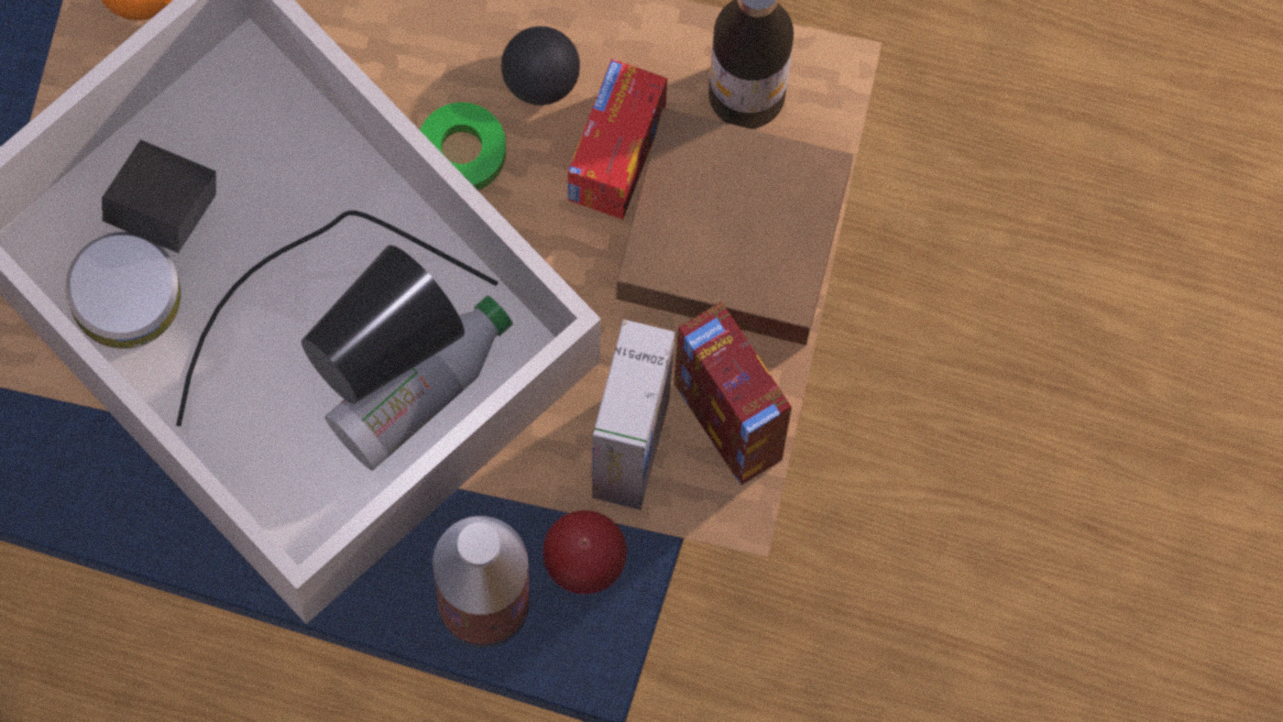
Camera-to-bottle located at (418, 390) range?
Looks like 3.42 m.
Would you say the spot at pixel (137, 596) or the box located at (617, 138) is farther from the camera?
The spot at pixel (137, 596) is the more distant one.
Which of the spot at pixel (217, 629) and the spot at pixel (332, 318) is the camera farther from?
The spot at pixel (217, 629), it's more distant.
